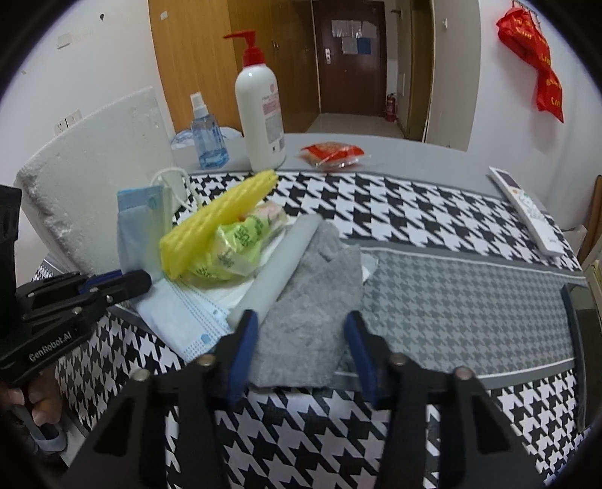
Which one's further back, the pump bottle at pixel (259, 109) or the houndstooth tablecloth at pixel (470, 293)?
pump bottle
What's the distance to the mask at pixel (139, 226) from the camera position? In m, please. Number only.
0.131
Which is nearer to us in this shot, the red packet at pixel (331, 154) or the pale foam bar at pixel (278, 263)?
pale foam bar
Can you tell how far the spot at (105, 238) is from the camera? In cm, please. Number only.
16.0
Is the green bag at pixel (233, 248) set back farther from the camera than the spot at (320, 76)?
nope
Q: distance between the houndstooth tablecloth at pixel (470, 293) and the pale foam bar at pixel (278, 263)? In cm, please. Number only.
15.5
